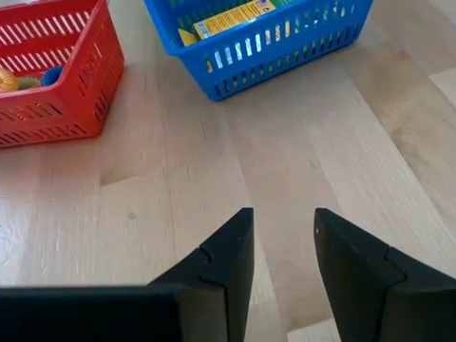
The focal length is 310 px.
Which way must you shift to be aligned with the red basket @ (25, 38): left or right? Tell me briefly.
Left, as far as I can tell.
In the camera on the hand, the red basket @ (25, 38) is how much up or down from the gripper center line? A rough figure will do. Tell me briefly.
I'd say 69 millimetres up.
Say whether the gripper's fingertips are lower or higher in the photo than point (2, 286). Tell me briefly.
The gripper's fingertips are higher in the photo.
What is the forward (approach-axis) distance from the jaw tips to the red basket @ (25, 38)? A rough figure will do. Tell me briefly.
187 millimetres in the pointing direction.
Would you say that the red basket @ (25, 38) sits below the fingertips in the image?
No.
